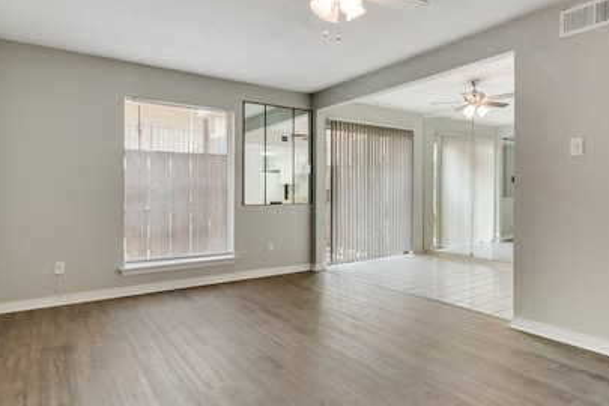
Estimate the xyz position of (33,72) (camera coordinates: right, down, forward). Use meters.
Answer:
(-2.67, -1.30, 4.09)

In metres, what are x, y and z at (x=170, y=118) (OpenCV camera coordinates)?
(-1.62, -1.05, 4.96)

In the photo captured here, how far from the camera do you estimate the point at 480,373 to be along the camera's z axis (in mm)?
2515

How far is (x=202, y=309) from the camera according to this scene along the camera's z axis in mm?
4036

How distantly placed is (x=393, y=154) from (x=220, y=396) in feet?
17.9

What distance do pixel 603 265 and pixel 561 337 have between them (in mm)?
654

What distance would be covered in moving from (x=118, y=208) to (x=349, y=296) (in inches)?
108

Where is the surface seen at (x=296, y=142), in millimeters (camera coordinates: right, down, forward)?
(-89, -906, 5825)

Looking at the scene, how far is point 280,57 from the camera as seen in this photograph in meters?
4.25

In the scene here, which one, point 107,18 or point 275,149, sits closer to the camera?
point 107,18

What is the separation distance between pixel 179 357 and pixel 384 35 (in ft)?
10.3

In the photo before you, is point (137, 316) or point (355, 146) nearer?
point (137, 316)

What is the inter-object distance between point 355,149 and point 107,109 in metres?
3.63

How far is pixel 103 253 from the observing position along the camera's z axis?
14.7 ft

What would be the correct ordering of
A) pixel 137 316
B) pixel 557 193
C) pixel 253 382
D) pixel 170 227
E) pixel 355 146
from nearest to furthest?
pixel 253 382, pixel 557 193, pixel 137 316, pixel 170 227, pixel 355 146

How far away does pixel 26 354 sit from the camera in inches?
119

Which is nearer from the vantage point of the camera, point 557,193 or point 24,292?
point 557,193

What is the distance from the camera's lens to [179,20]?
3345mm

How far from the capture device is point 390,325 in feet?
11.3

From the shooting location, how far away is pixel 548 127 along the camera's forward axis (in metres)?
3.01

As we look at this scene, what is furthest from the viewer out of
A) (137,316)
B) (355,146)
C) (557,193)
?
(355,146)

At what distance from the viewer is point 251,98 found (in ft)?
17.6

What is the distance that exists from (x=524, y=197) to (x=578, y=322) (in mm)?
1013
